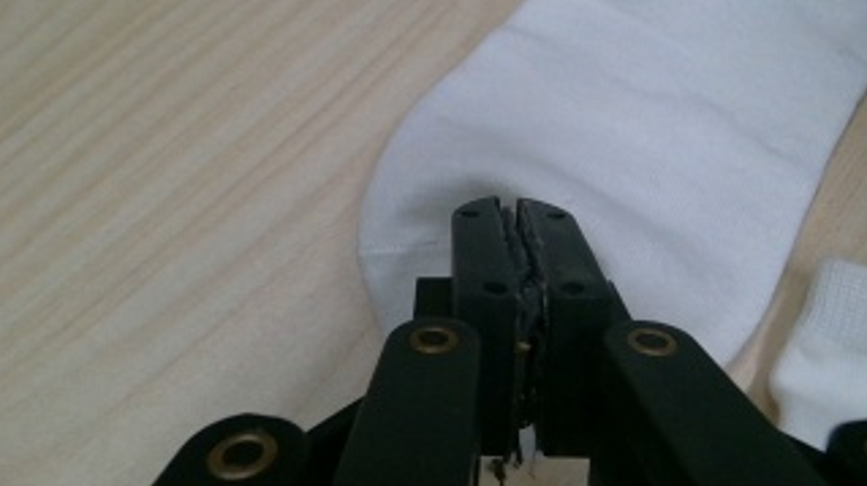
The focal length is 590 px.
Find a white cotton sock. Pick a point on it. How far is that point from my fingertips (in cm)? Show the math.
Where the fingertips would meet: at (509, 259), depth ~ 11.4 cm
White cotton sock: at (648, 104), depth ~ 12.3 cm
Ahead = object depth - fingertip depth = 12.3 - 11.4 = 0.9 cm
Right of the fingertips ~ 3.0 cm
Down from the fingertips ~ -3.2 cm
Distance = sqrt(ahead**2 + right**2 + down**2) = sqrt(0.9**2 + 3.0**2 + (-3.2)**2) = 4.5 cm
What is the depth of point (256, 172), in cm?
13.2
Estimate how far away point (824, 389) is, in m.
0.110
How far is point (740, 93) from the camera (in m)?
0.140
